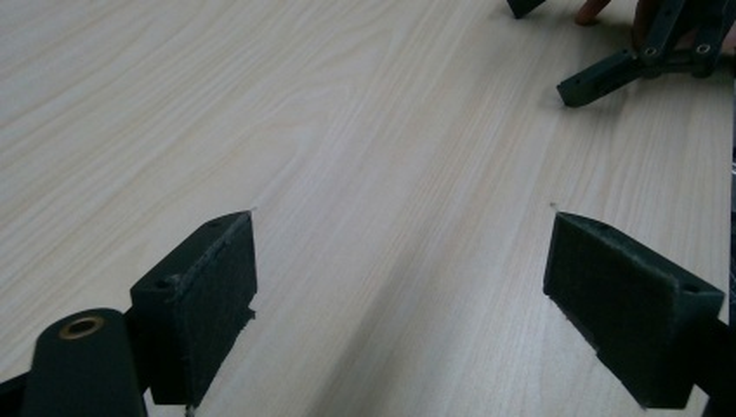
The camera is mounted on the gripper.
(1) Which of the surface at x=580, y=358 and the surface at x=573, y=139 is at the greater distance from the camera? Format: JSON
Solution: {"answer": "surface at x=573, y=139"}
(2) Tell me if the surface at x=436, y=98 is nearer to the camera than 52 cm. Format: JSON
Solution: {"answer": true}
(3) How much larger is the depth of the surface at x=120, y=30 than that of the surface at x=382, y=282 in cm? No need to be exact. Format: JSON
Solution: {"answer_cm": 7}
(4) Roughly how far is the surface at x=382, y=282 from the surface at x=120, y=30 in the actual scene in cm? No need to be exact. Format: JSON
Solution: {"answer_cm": 24}
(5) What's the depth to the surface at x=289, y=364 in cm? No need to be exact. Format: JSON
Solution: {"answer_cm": 15}
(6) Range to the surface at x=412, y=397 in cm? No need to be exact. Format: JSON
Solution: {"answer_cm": 15}
